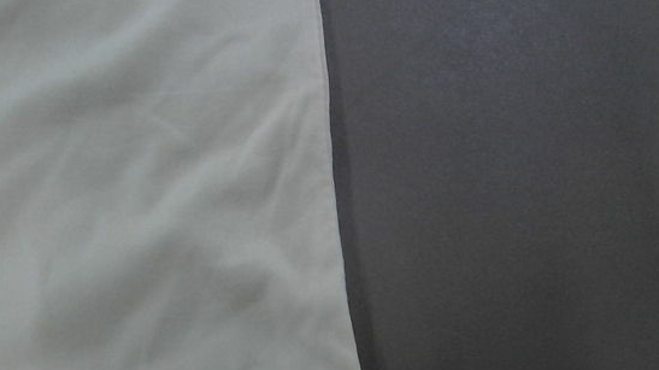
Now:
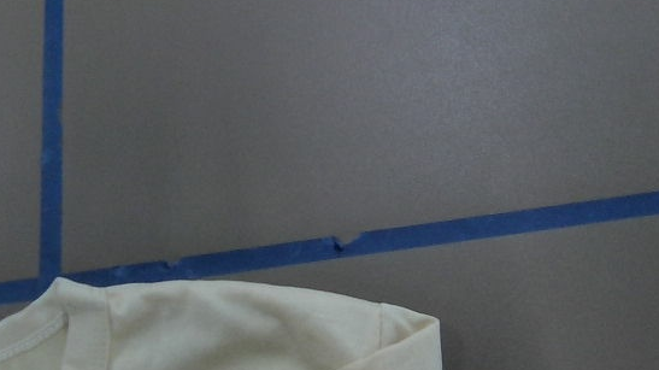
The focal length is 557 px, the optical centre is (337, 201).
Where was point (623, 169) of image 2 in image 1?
out of view
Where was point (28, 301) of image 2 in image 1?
out of view
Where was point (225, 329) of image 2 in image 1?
out of view
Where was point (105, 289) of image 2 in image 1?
out of view
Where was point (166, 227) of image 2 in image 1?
out of view
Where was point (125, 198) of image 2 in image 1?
out of view
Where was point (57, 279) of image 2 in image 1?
out of view
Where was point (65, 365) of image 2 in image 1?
out of view
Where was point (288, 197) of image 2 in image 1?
out of view
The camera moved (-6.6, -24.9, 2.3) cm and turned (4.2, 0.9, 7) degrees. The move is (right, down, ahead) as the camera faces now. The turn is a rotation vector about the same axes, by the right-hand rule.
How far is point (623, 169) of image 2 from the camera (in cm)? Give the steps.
Match in image 1: out of view, so can't triangulate
Depth: about 24.3 cm
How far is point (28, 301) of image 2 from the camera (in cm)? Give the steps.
Match in image 1: out of view, so can't triangulate
Depth: about 24.3 cm
